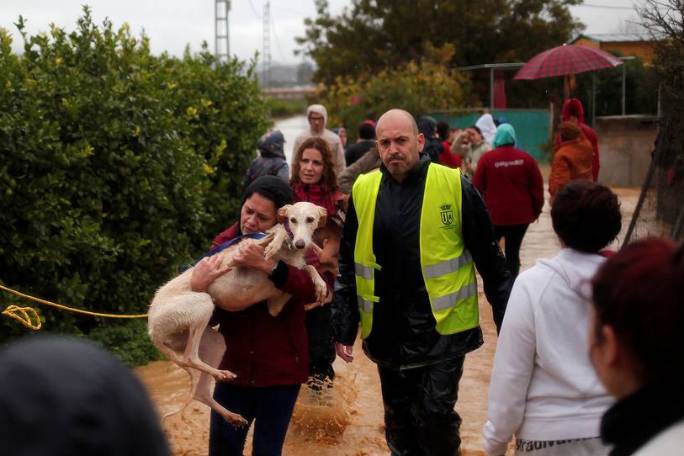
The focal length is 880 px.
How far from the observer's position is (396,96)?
26609 mm

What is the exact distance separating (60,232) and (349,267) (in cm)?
404

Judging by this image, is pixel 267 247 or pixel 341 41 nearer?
pixel 267 247

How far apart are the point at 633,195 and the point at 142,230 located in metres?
15.3

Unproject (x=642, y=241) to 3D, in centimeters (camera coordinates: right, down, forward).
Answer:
(67, 3, 206)

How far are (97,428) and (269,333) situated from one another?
3644 millimetres

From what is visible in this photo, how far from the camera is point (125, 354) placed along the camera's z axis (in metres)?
8.73

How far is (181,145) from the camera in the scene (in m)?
10.2

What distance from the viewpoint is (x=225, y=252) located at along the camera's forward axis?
15.9ft

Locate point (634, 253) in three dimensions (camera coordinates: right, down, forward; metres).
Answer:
(0.63, 0.06, 1.97)

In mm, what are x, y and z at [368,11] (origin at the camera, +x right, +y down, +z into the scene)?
(1302, -10789, 44474)

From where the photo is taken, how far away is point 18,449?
3.95 ft

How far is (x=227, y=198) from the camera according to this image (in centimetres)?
1342

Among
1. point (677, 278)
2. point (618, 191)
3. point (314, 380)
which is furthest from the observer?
point (618, 191)

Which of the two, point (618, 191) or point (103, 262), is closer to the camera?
point (103, 262)

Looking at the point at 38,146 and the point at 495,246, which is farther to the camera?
the point at 38,146

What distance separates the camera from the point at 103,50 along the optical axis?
384 inches

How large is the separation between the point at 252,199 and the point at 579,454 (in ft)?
7.52

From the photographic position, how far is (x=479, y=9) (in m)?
43.4

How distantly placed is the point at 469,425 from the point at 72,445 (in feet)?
20.5

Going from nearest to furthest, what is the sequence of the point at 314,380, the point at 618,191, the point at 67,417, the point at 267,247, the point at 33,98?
the point at 67,417 < the point at 267,247 < the point at 314,380 < the point at 33,98 < the point at 618,191

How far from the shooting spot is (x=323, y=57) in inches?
1754

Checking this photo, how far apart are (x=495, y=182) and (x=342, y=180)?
234cm
